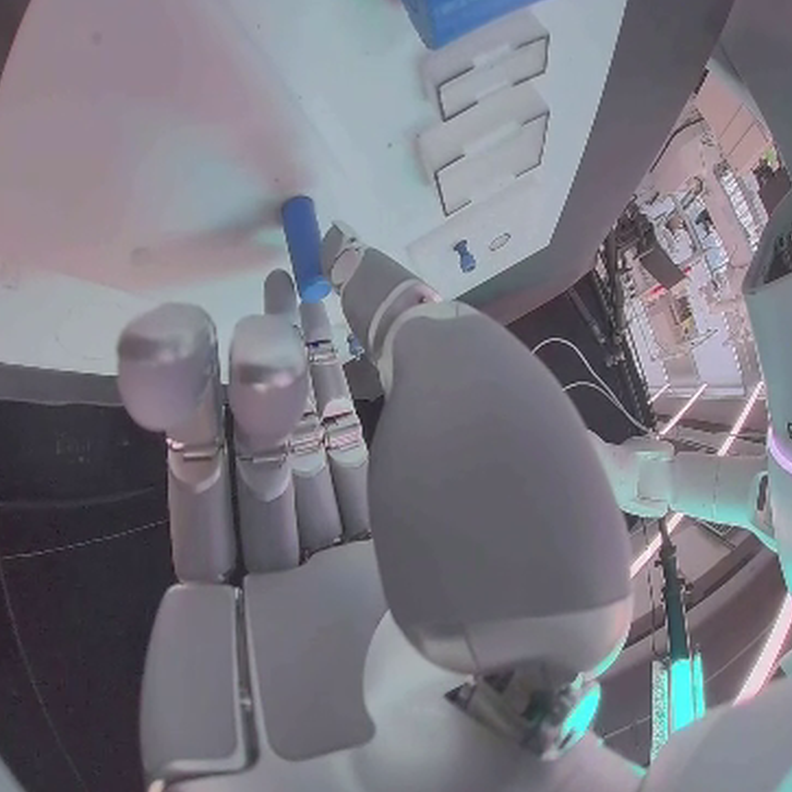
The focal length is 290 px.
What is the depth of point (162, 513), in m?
0.557
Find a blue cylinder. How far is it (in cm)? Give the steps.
Position in the image: (297, 212)
Endpoints: (294, 197), (317, 299)
Size in pixels = √((317 - 294)² + (299 - 197)²) = 105 px
True size ≈ 4.1 cm
Depth = focal length · true size / size in pixels = 290 · 4.1 / 105 = 11.3 cm
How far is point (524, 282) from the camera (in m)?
0.450
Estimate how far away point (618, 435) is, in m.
0.613
